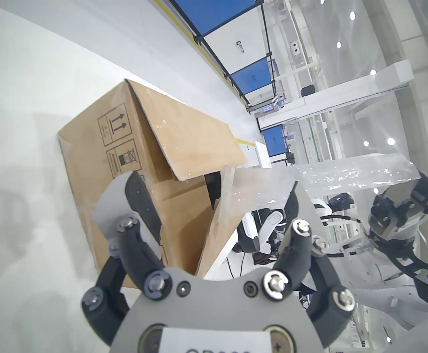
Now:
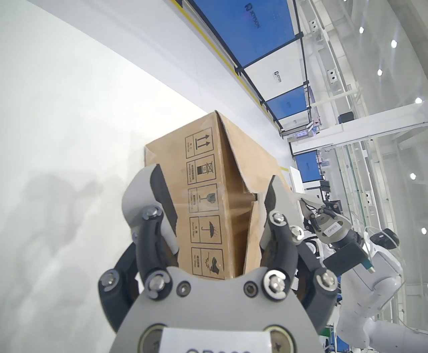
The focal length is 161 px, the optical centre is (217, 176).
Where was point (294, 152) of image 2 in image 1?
[261, 127]
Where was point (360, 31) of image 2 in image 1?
[321, 1]
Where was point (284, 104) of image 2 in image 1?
[249, 78]
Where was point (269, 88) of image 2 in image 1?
[232, 59]
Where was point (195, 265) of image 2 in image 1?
hidden
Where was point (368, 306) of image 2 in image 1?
hidden
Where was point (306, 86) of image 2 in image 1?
[269, 58]
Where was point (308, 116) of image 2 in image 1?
[273, 90]
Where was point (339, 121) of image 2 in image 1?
[302, 95]
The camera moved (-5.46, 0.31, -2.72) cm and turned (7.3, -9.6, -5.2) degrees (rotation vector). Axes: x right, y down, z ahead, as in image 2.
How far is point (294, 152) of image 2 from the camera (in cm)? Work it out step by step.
Same point in image 1: (261, 127)
Lens distortion: small
Corrected for the turn = (261, 127) rotated by (-7.3, 9.6, 5.2) degrees = (293, 152)
Disparity in x = 293 - 294 = -1 px, too small to triangulate
Depth ≈ 595.2 cm
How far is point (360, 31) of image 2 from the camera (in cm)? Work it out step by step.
Same point in image 1: (321, 1)
Lens distortion: too large to triangulate
Depth ≈ 415.3 cm
